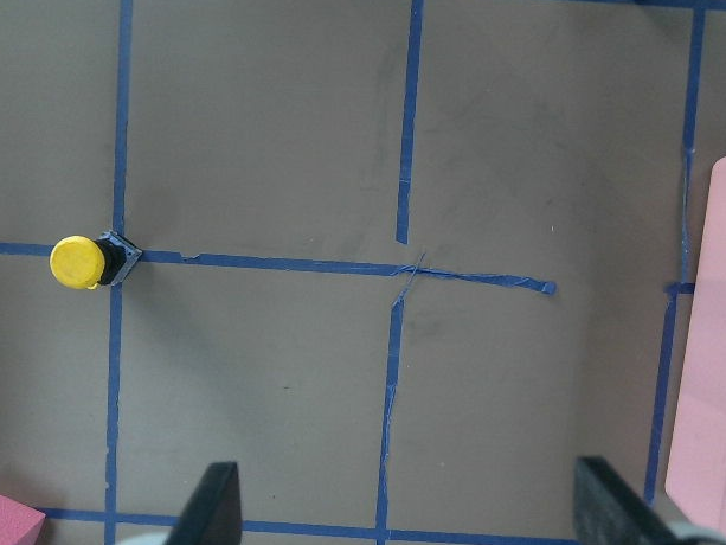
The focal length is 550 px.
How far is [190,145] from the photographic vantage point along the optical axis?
18.33 inches

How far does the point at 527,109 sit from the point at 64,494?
0.523 meters

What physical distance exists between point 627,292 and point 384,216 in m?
0.218

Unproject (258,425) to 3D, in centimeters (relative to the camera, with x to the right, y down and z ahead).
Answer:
(-9.1, 13.4, 47.9)

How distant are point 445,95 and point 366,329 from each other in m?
0.209

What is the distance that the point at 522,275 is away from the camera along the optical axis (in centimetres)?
47.1

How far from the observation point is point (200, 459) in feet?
1.578

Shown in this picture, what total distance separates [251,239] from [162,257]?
0.256ft

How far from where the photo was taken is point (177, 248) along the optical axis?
0.471 meters

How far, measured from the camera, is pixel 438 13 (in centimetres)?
45.8

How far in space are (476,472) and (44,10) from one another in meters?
0.540

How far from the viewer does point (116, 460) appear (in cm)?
48.2

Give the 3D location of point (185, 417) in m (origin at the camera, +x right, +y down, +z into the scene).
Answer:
(-0.155, 0.127, 0.479)

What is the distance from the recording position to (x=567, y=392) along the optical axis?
0.476 metres

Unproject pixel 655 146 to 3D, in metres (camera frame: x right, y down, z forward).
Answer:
(0.246, -0.106, 0.463)

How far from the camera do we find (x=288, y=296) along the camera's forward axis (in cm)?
47.3

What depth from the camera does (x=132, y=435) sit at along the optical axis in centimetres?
48.0

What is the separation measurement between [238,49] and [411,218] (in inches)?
7.98
